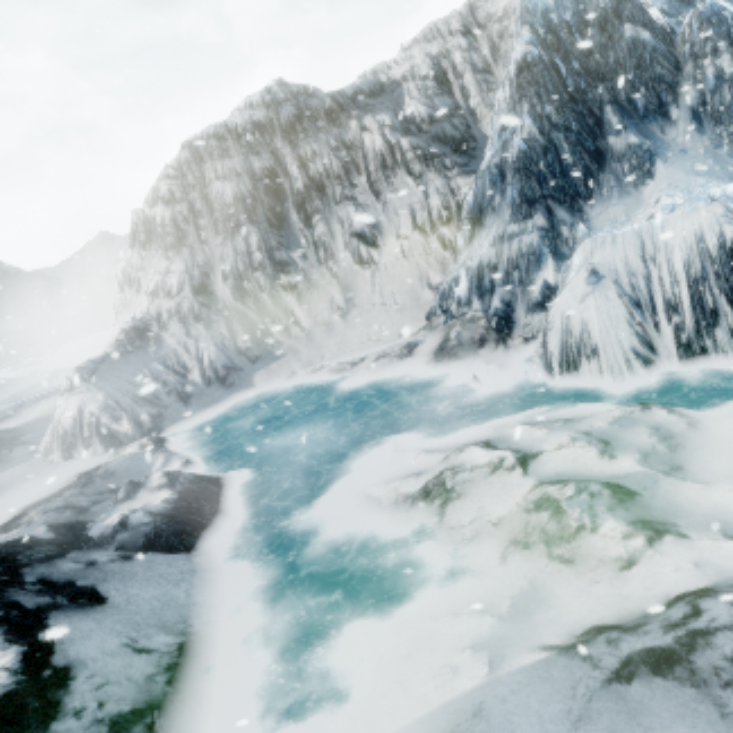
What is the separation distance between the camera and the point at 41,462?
1177cm

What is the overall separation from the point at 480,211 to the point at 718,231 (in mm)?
5323

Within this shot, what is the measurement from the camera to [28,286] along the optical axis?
3863 centimetres

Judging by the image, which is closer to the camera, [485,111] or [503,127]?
[503,127]

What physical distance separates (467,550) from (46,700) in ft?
10.6

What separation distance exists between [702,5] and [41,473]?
1396 centimetres

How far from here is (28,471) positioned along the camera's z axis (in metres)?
11.5

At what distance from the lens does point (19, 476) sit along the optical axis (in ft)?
37.6

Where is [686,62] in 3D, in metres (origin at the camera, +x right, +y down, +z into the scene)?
(5.78, -5.52, 13.12)

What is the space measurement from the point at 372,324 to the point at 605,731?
986cm

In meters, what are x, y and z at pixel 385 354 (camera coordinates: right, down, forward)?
(0.30, -0.21, 11.58)

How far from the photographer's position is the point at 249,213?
14.8 metres

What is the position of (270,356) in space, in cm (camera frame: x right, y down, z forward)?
(-176, -20, 1309)

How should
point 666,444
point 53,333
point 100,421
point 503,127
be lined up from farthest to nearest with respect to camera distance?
point 53,333 → point 503,127 → point 100,421 → point 666,444

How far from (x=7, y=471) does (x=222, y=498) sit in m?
5.45

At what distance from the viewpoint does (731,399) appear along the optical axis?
7446mm

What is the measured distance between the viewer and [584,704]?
3935mm

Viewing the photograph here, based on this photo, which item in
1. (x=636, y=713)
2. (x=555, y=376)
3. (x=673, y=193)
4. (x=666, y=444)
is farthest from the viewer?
(x=673, y=193)

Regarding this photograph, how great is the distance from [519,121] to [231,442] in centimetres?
773

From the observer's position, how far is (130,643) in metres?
5.54

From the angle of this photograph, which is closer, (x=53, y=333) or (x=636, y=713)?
(x=636, y=713)

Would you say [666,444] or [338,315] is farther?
[338,315]

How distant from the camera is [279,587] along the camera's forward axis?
21.3ft
